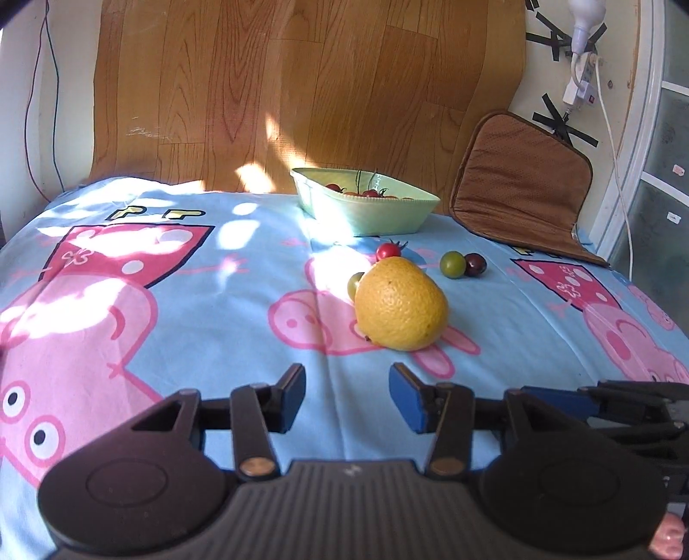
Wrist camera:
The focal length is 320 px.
Prompt: Can you estimate how wide the yellow citrus actually is?
Response: 0.068 m

